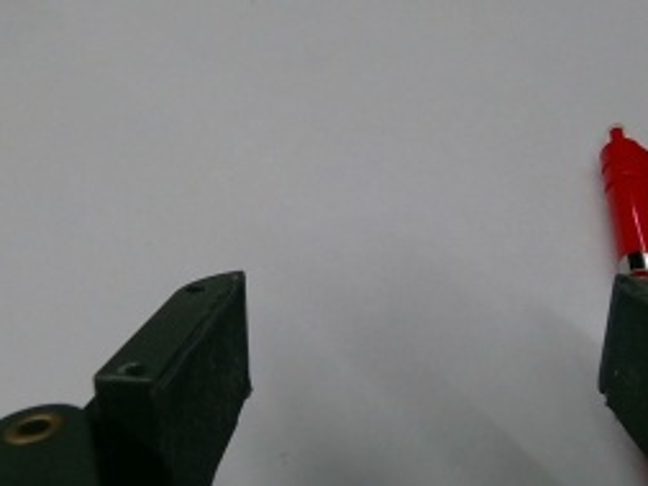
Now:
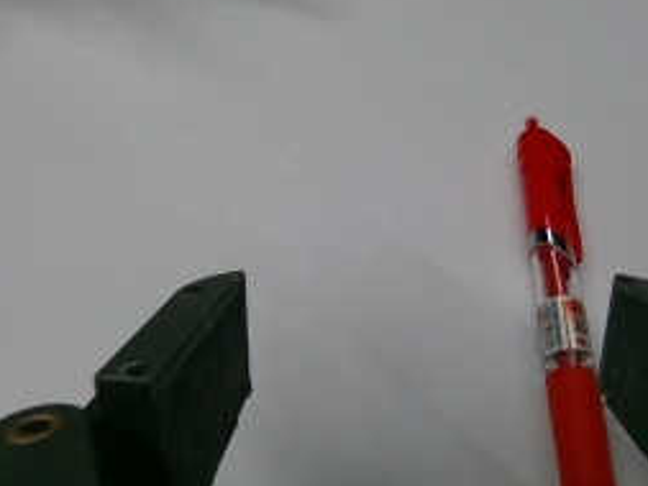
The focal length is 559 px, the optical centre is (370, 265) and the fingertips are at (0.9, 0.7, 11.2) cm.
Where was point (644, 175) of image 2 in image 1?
out of view
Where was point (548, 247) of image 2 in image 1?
[645, 273]
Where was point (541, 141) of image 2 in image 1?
[630, 154]
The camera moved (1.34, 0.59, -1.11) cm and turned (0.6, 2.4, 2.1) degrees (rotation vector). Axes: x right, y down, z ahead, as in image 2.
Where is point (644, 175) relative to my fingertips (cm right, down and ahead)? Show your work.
Match in image 1: out of view, so can't triangulate
Depth by eye ~ 17.6 cm
Right of the camera = (x - centre x) * depth / focal length = (644 - 370) * 17.6 / 559 = 8.6 cm
Down from the camera = (y - centre y) * depth / focal length = (175 - 265) * 17.6 / 559 = -2.8 cm
From the fingertips = (right, down, depth) - fingertips = (8.6, -2.8, 17.6) - (0.9, 0.7, 11.2) = (7.7, -3.5, 6.4) cm
If I closed now, would that point be between the fingertips? no
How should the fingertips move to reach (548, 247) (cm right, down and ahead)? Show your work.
Match in image 1: (645, 273)
Lens distortion: small
Corrected for the turn = (645, 273) rotated by (-0.6, -2.4, -2.1) degrees = (617, 269)
Parallax in x = 617 - 548 = 69 px
Pixels from centre = 617 - 370 = 247 px
Depth = (focal length * move right - pixels from centre * move ahead) / parallax = (559 * 1.34 - 247 * (-1.11)) / 69 = (749.06 - (-274.17)) / 69 = 1023.23 / 69 = 14.8 cm
Right of the camera = (x - centre x) * depth / focal length = (548 - 370) * 14.8 / 559 = 4.7 cm
Down from the camera = (y - centre y) * depth / focal length = (247 - 265) * 14.8 / 559 = -0.5 cm
From the fingertips = (right, down, depth) - fingertips = (4.7, -0.5, 14.8) - (0.9, 0.7, 11.2) = (3.8, -1.2, 3.6) cm
If I closed now, would that point be between the fingertips? no
